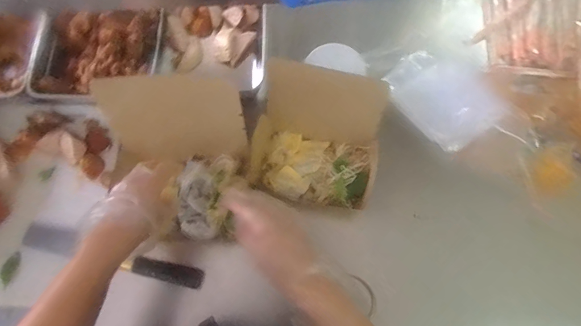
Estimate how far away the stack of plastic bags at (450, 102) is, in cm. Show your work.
Opposite edges: (403, 56), (482, 133)
Real size ≈ 19.6 cm
Apparent size = √((482 - 403)² + (133 - 56)²) = 110 px
Focal length ≈ 380 px
Depth = focal length × real size / apparent size = 380 × 19.6 / 110 = 67.7 cm
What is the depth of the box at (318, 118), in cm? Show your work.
Opposite edges: (280, 58), (252, 183)
Real size ≈ 20.5 cm
Apparent size = √((280 - 252)² + (183 - 58)²) = 128 px
Depth = focal length × real size / apparent size = 380 × 20.5 / 128 = 60.9 cm
